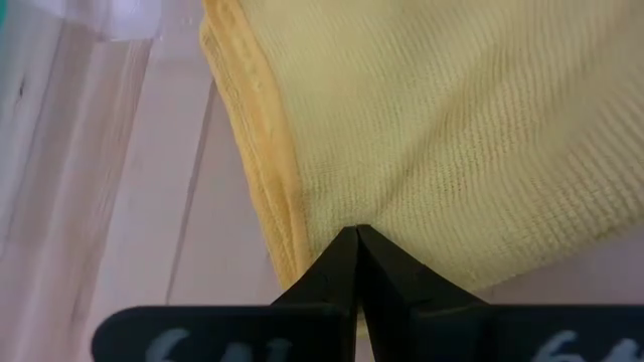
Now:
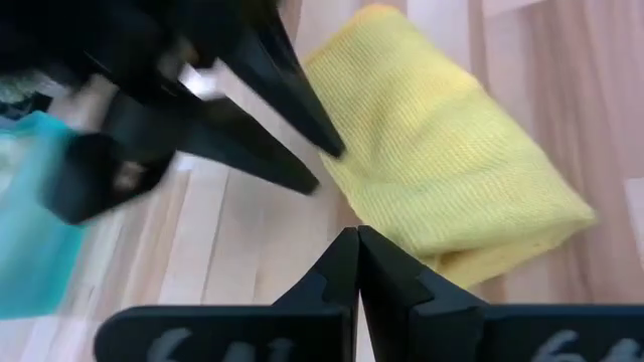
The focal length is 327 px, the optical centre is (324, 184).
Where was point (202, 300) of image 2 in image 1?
[180, 229]
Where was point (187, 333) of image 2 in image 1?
on the gripper
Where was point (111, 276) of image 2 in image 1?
[20, 171]
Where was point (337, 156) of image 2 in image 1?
moved
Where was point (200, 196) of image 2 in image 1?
[168, 55]
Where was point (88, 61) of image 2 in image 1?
moved
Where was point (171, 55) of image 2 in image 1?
out of view
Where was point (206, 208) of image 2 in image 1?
[180, 77]
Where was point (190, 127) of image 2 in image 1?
moved
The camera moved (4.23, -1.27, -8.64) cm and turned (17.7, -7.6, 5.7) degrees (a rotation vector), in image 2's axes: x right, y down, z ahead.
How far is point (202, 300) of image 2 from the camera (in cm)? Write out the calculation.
Same point in image 1: (180, 229)
Lens distortion: small
Corrected for the turn = (180, 229) rotated by (-17.7, 7.6, -5.7) degrees = (228, 348)
Shift in y = 348 − 300 = 48 px
Pixels from centre = 348 − 184 = 164 px
Depth = (focal length × move down − pixels from centre × move ahead) ÷ shift = (327 × (-1.27) − 164 × (-8.64)) ÷ 48 = (-415.29 − (-1416.96)) ÷ 48 = 1001.67 ÷ 48 = 20.9 cm
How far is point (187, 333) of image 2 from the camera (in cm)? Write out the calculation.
Same point in image 1: it moves with the camera, so can't triangulate
Depth ≈ 3.5 cm
